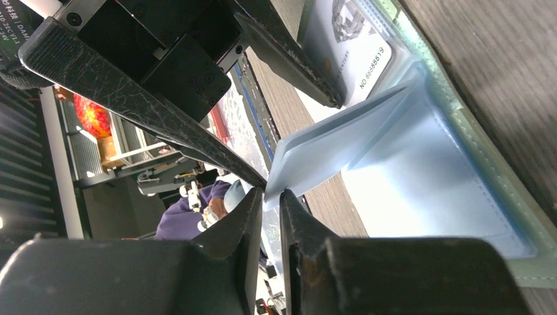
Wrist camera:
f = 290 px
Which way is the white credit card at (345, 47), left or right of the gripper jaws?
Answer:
right
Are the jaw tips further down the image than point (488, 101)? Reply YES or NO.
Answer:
YES
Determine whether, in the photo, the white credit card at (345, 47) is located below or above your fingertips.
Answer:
above
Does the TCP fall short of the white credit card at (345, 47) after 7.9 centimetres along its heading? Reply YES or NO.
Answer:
NO
